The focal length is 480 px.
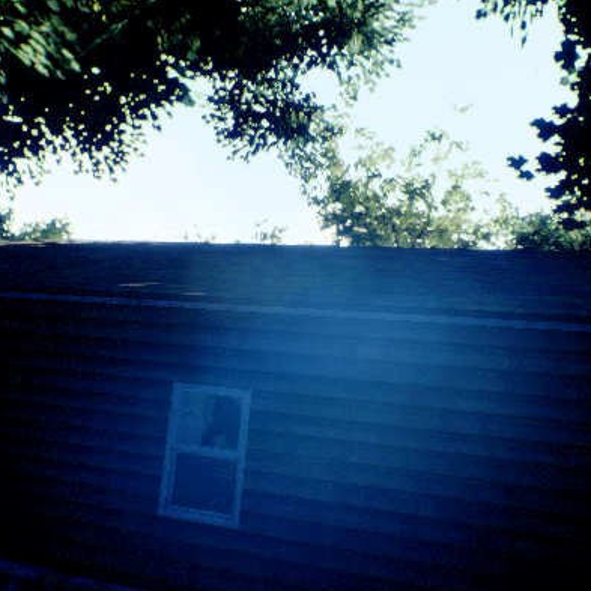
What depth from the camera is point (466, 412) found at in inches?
204

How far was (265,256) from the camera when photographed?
28.8ft

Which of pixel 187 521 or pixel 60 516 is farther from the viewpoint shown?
pixel 60 516

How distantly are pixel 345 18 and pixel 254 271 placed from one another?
25.9 metres

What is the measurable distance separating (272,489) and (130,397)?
2179 mm

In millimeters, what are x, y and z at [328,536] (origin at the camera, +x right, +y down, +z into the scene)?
(368, 2690, 5297)

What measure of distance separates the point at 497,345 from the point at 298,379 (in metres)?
2.26

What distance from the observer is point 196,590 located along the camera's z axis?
18.2 ft

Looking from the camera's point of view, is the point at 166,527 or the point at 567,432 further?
the point at 166,527

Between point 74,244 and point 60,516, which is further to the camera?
point 74,244

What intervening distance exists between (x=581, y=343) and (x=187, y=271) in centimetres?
480

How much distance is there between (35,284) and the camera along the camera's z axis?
5307mm

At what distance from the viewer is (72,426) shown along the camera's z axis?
247 inches

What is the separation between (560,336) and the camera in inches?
201

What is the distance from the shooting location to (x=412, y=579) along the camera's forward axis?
16.5 ft

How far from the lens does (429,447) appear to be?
5.22m

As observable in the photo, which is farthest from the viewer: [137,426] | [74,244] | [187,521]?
[74,244]

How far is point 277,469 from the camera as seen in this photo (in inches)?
219

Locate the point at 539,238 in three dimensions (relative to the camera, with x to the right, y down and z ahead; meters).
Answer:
(37.26, -8.67, 73.72)

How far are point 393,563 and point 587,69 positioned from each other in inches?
348

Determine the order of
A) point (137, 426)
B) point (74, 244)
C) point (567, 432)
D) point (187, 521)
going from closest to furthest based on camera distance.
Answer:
1. point (567, 432)
2. point (187, 521)
3. point (137, 426)
4. point (74, 244)

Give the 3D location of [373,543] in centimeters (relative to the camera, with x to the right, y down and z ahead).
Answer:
(85, 271, 517)

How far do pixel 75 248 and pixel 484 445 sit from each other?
28.9 feet
